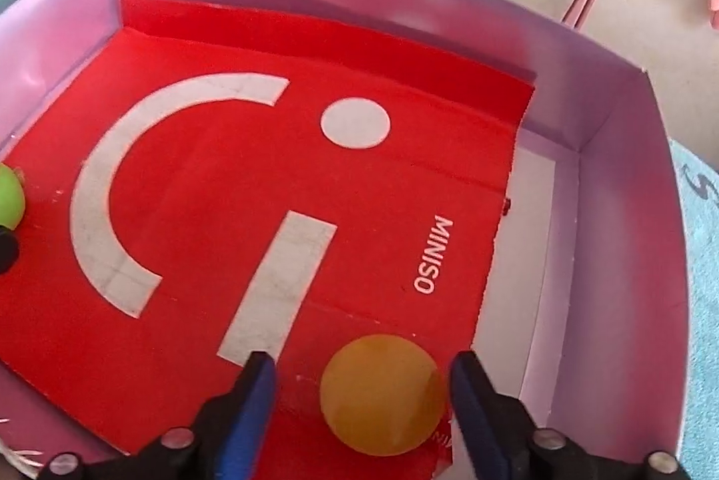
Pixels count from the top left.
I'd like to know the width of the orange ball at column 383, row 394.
3.8cm
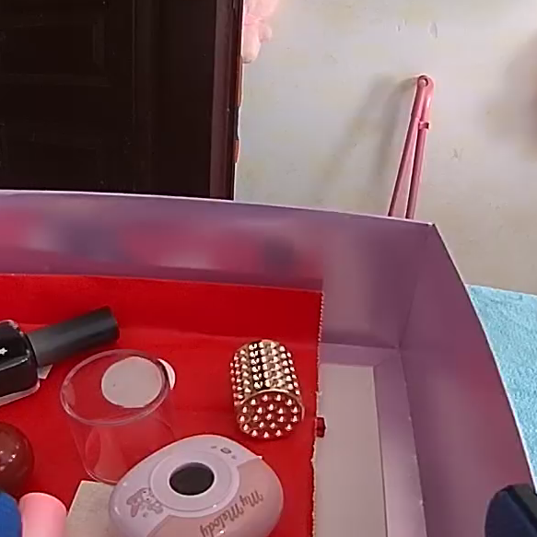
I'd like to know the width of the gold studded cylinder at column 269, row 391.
2.5cm
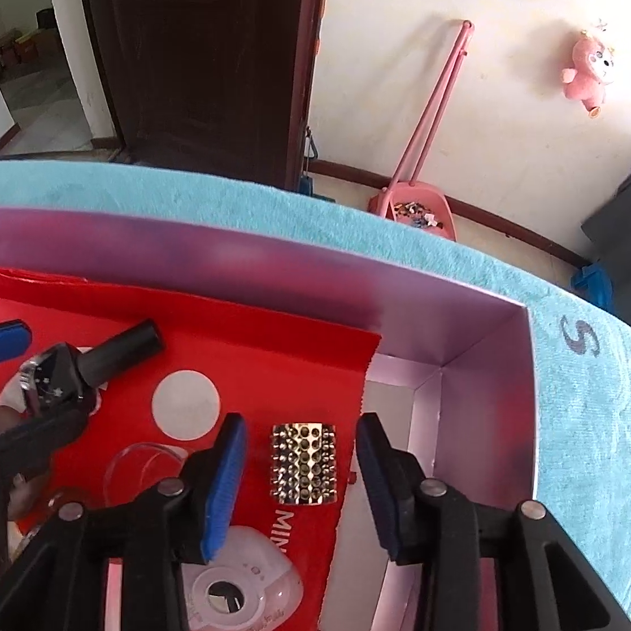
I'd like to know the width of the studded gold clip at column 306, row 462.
2.3cm
